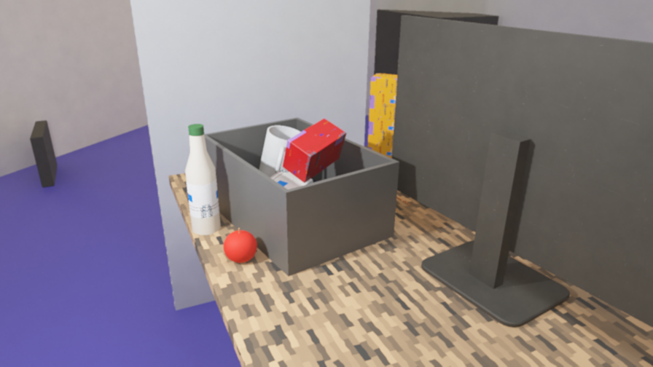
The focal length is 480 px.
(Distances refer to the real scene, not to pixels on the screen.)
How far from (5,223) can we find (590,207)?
8.919 feet

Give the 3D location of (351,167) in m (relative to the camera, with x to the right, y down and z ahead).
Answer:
(0.056, -0.037, 1.072)

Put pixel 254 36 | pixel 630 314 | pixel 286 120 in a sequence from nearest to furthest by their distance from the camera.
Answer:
pixel 630 314, pixel 286 120, pixel 254 36

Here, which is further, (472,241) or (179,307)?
(179,307)

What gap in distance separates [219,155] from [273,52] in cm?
72.5

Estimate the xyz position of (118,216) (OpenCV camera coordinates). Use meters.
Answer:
(-1.108, 0.177, 2.556)

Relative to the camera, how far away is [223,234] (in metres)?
1.022

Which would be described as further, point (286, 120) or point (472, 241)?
point (286, 120)

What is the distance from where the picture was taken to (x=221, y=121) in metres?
1.652

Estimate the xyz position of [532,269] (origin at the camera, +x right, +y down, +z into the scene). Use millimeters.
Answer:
(383, 159, 893)

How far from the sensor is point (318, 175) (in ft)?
3.923

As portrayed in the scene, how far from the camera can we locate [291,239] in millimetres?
856

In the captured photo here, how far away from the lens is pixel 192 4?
1475 mm

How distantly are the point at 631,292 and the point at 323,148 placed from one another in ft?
1.842

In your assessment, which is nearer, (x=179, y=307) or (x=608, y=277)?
(x=608, y=277)

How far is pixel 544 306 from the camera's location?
0.794 meters

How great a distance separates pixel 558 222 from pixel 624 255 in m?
0.099

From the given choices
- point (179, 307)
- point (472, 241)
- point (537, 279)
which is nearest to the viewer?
point (537, 279)

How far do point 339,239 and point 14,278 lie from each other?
1.771 meters

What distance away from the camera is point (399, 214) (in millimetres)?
1112

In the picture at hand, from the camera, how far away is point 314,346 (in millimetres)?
717

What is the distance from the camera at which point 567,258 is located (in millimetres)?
731

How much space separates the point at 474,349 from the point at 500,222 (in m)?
0.208
